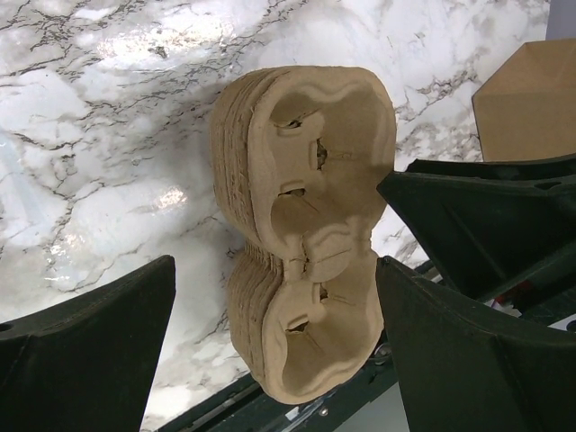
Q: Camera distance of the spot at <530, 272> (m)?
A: 0.150 m
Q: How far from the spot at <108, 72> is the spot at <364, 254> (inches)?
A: 7.6 in
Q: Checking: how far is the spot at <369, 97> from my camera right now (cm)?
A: 20.3 cm
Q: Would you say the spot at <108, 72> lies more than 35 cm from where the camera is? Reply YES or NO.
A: NO
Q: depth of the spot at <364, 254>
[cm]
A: 23.8 cm
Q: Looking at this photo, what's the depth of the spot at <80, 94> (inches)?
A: 7.9 in
